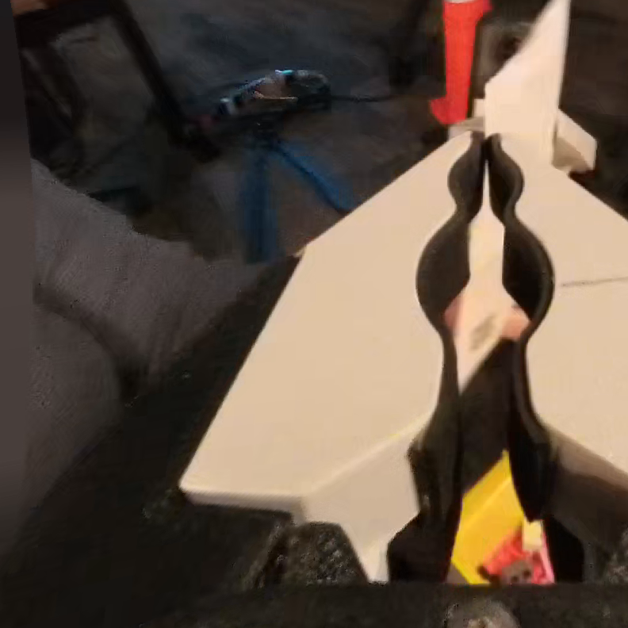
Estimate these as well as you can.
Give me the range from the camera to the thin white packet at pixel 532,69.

15.0 cm.

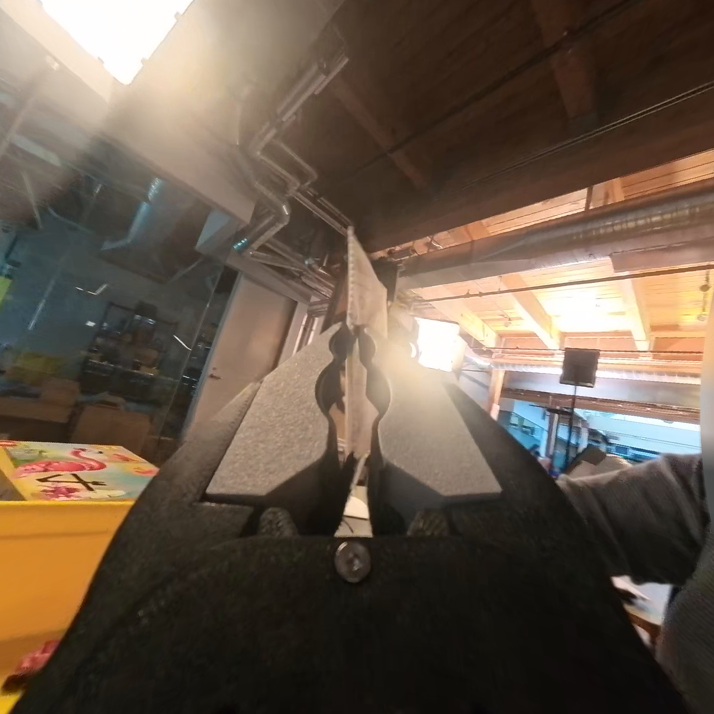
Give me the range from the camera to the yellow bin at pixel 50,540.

25.5 cm.

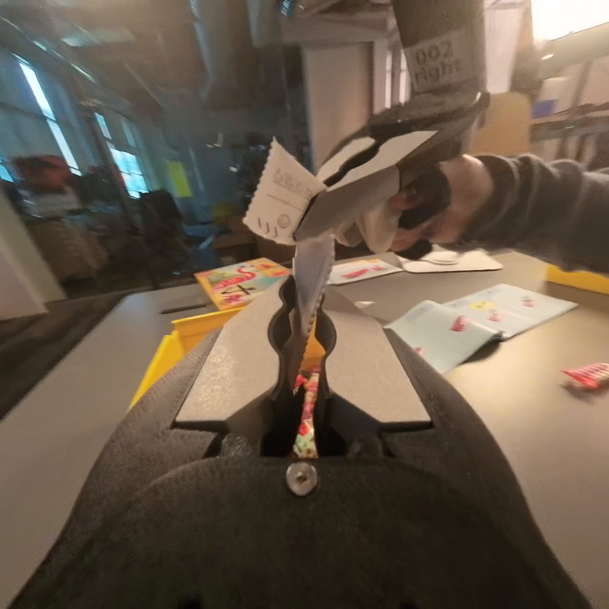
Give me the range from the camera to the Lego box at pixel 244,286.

52.1 cm.

